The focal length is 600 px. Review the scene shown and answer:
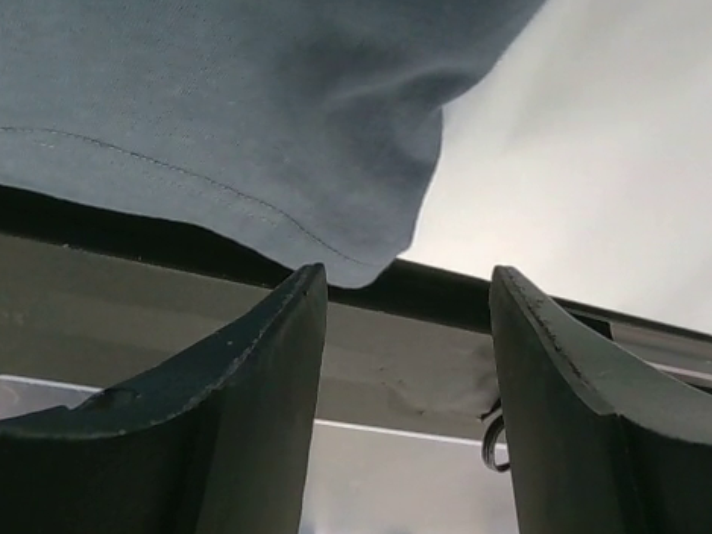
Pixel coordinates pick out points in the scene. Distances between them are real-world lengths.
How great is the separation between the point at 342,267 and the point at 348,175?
40 millimetres

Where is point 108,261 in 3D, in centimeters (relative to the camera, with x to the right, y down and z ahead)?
(-9.0, -0.2, 21.9)

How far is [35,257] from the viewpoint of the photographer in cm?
21.9

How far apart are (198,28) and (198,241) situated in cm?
9.6

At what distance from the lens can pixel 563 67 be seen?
0.151m

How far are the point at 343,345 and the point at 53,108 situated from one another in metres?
0.142

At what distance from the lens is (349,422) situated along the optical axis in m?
0.304

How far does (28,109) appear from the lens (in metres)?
0.152

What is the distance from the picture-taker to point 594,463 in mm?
71

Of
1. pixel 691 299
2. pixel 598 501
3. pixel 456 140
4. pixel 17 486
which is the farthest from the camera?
pixel 691 299

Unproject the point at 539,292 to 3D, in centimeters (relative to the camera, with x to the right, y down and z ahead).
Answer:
(3.9, 0.5, 12.1)

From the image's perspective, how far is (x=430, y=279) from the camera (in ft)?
0.747

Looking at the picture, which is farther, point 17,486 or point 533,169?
point 533,169

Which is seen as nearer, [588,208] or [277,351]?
[277,351]

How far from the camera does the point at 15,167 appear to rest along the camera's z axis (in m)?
0.167

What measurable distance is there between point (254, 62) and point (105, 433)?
0.343 ft

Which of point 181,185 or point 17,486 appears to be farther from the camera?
point 181,185

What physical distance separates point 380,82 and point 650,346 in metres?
0.177

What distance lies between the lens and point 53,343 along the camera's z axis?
0.260 meters

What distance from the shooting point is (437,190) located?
0.608 feet

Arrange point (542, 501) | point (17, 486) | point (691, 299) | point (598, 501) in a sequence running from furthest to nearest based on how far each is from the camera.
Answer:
point (691, 299), point (542, 501), point (598, 501), point (17, 486)

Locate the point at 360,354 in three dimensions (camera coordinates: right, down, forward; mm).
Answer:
(2, 37, 255)

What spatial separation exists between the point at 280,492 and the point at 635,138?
0.452 ft
